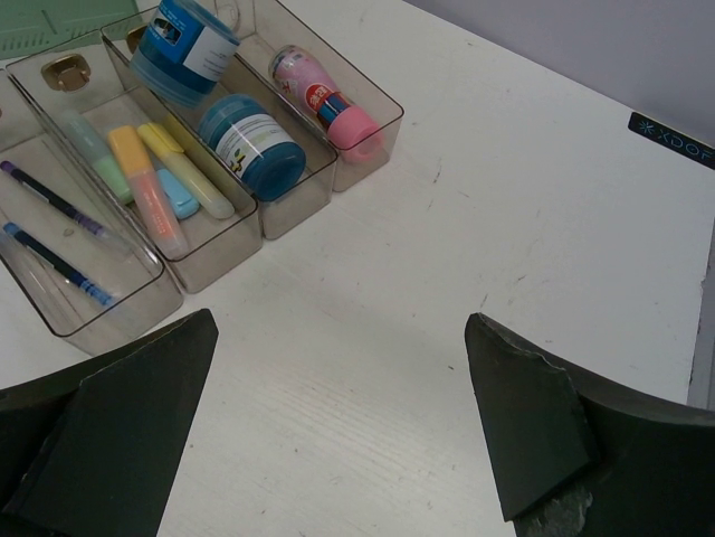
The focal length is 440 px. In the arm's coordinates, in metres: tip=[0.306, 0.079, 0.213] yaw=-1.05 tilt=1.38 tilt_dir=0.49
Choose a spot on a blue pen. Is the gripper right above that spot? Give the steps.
Blue pen: at (24, 237)
Spot straight below the gripper: (315, 422)
Error right in the picture ≈ -0.240 m
Error up in the picture ≈ 0.133 m
Picture right, in the arm's axes = (cos(yaw), sin(yaw)) = (cos(-1.05), sin(-1.05)) = (0.498, -0.867)
Picture up, in the arm's axes = (-sin(yaw), cos(yaw)) = (0.867, 0.498)
Move = error right * picture right + error up * picture up = -0.240 * (0.498, -0.867) + 0.133 * (0.867, 0.498) = (-0.004, 0.274) m
Target = tip + move = (0.306, 0.079) + (-0.004, 0.274) = (0.302, 0.353) m
Distance to move = sqrt((-0.004)^2 + 0.274^2) = 0.274 m
Lined up (within 0.02 m)? 0.274 >= 0.02, so no
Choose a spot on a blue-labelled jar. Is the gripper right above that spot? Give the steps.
Blue-labelled jar: at (249, 140)
Spot straight below the gripper: (315, 422)
Error right in the picture ≈ -0.064 m
Error up in the picture ≈ 0.198 m
Picture right, in the arm's axes = (cos(yaw), sin(yaw)) = (cos(-1.05), sin(-1.05)) = (0.498, -0.867)
Picture up, in the arm's axes = (-sin(yaw), cos(yaw)) = (0.867, 0.498)
Move = error right * picture right + error up * picture up = -0.064 * (0.498, -0.867) + 0.198 * (0.867, 0.498) = (0.140, 0.154) m
Target = tip + move = (0.306, 0.079) + (0.140, 0.154) = (0.446, 0.233) m
Distance to move = sqrt(0.140^2 + 0.154^2) = 0.208 m
Lined up (within 0.02 m)? 0.208 >= 0.02, so no
